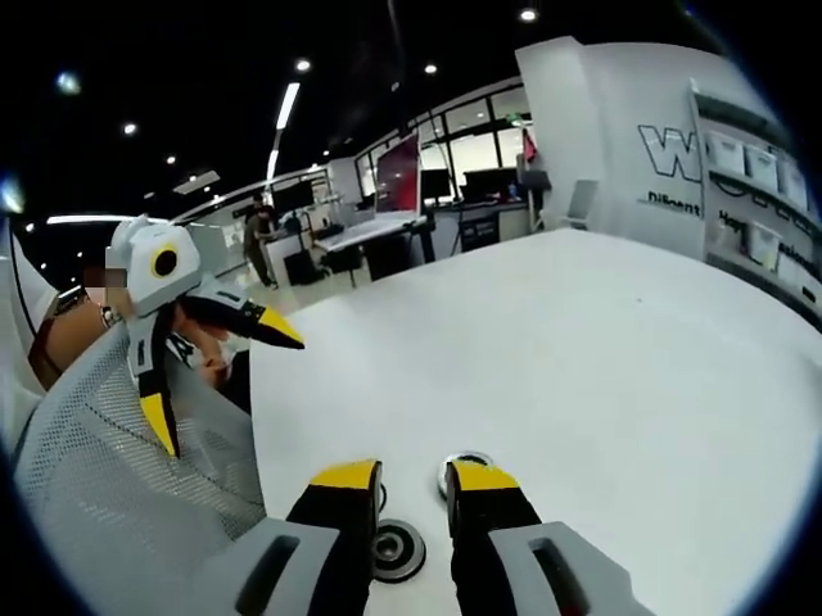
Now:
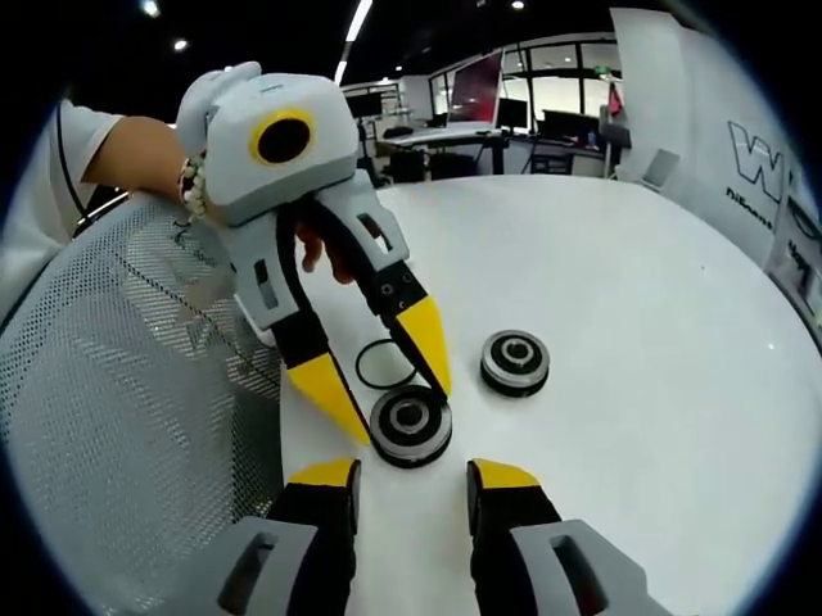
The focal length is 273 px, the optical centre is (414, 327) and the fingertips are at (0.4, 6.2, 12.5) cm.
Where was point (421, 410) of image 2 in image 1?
[396, 540]
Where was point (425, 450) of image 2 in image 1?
[406, 570]
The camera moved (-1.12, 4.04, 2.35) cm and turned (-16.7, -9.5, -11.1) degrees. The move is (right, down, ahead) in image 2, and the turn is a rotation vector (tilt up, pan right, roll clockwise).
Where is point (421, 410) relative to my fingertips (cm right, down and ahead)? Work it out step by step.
Match in image 1: (396, 540)
Lens distortion: too large to triangulate
Estimated depth: about 13.3 cm
Right of the camera: about 0.4 cm
Down from the camera: about 4.2 cm
From the fingertips = (right, down, depth) - fingertips = (0.4, 4.2, 13.3) - (0.4, 6.2, 12.5) = (0.0, -2.0, 0.8) cm
Would the fingertips close on that exact spot? no
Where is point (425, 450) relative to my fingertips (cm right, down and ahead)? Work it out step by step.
Match in image 1: (406, 570)
Lens distortion: too large to triangulate
Estimated depth: about 12.0 cm
Right of the camera: about 0.5 cm
Down from the camera: about 5.9 cm
From the fingertips = (right, down, depth) - fingertips = (0.5, 5.9, 12.0) - (0.4, 6.2, 12.5) = (0.1, -0.3, -0.5) cm
Would the fingertips close on that exact spot? yes
